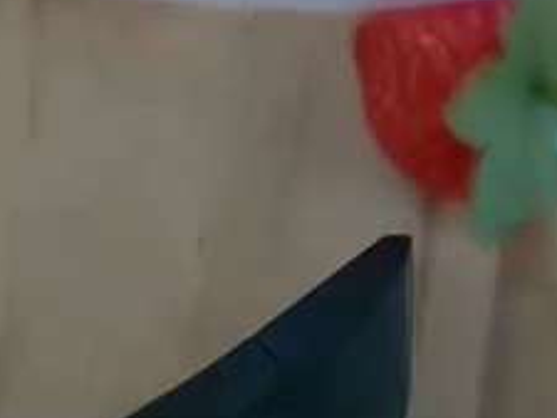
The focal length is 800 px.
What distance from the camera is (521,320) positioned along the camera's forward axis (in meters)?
0.122

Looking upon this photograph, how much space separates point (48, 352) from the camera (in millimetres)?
137

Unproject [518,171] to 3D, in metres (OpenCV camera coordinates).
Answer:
(0.034, -0.005, 0.110)

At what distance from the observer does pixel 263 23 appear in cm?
13.8

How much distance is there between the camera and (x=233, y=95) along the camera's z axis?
0.139 metres

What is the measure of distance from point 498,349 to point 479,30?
0.164ft

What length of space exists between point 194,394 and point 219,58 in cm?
8.1

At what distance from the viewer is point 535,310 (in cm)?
12.2

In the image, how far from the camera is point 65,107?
5.71 inches

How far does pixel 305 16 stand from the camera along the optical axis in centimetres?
13.6

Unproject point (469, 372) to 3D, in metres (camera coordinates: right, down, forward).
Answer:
(0.029, 0.025, 0.122)

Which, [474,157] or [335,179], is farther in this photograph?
[335,179]

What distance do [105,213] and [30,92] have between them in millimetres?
26

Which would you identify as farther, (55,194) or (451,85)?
(55,194)

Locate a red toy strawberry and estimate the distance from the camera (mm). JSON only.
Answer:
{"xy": [417, 90], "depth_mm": 105}

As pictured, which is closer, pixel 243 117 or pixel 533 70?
pixel 533 70

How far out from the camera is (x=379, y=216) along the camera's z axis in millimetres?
130

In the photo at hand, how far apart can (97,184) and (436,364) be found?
62 mm
